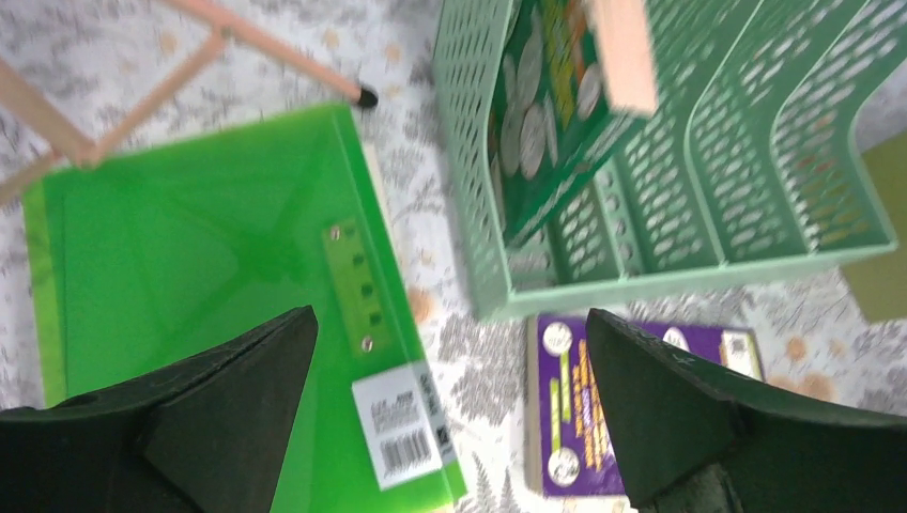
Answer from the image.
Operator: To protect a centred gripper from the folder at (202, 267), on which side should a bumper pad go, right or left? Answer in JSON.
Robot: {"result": "left"}
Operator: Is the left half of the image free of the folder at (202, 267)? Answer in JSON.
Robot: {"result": "no"}
